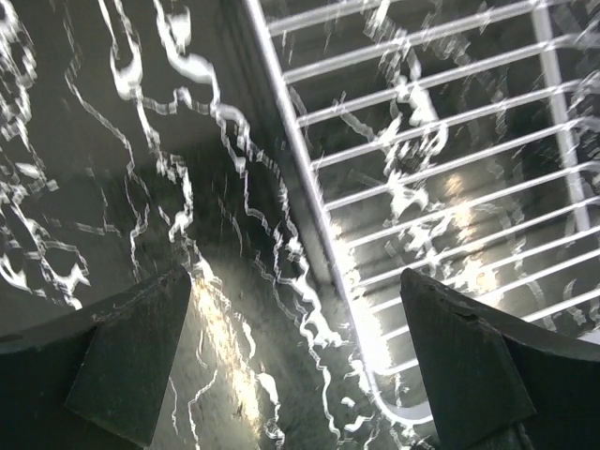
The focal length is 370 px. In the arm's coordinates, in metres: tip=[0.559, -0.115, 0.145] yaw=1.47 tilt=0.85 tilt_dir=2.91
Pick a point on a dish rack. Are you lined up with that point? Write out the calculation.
Dish rack: at (424, 219)
Going straight down, the gripper lands at: (273, 249)
Error right in the image ≈ 0.115 m
Error up in the image ≈ 0.024 m
Image right, in the arm's axes = (cos(yaw), sin(yaw)) = (cos(1.47), sin(1.47)) = (0.101, 0.995)
Image up, in the arm's axes = (-sin(yaw), cos(yaw)) = (-0.995, 0.101)
Move = error right · image right + error up · image up = 0.115 · (0.101, 0.995) + 0.024 · (-0.995, 0.101) = (-0.012, 0.117) m
Goal = tip + move = (0.559, -0.115) + (-0.012, 0.117) = (0.547, 0.002) m
Length of the move = √((-0.012)² + 0.117²) = 0.118 m
Lined up (within 0.02 m)? 0.118 ≥ 0.02, so no
